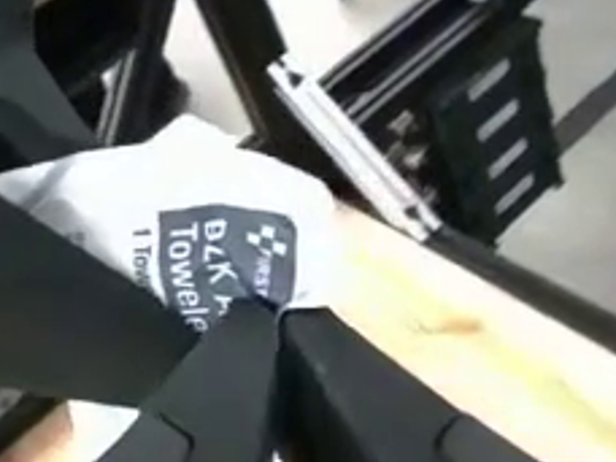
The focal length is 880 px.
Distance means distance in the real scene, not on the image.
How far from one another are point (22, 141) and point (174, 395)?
0.063 metres

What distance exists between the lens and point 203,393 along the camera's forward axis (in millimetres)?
78

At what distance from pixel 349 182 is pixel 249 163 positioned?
52.0 cm

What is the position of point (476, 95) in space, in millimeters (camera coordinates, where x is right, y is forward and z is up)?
(134, 726, 110)

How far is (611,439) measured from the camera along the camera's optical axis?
0.462 metres

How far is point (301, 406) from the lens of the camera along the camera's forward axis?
0.296ft

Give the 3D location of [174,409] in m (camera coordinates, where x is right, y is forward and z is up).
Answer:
(-0.012, 0.074, -0.015)

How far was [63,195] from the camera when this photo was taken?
0.115 m

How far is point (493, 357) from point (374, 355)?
441mm

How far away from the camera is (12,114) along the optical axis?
12.6 cm

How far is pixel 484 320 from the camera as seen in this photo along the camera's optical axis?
0.536m

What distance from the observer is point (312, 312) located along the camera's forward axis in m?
0.102

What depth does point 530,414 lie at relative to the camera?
0.484 metres

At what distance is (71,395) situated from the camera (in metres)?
0.119

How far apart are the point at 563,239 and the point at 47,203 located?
1804 mm

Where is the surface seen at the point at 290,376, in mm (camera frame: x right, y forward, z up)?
(-2, 91, -15)
